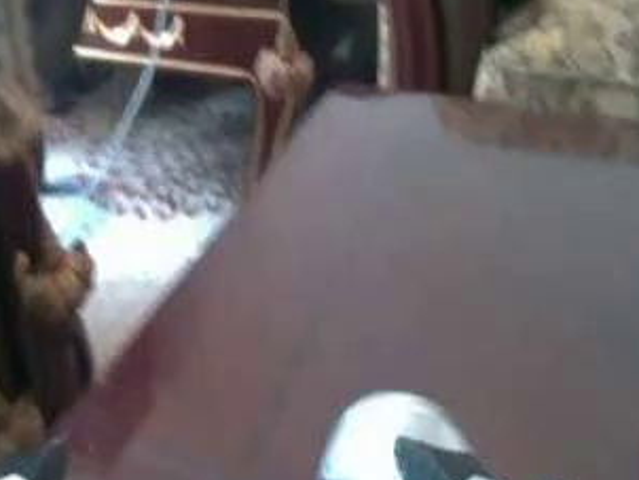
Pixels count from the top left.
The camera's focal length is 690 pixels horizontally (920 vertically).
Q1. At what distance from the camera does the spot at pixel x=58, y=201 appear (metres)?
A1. 1.629 metres

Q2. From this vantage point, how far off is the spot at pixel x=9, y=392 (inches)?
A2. 33.0 inches

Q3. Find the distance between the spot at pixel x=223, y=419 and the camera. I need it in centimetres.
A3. 35.2 centimetres

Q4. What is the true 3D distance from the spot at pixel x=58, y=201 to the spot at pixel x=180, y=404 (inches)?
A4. 55.2 inches

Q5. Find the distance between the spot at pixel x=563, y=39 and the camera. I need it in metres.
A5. 1.031 metres

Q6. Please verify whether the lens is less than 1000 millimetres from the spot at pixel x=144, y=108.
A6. no

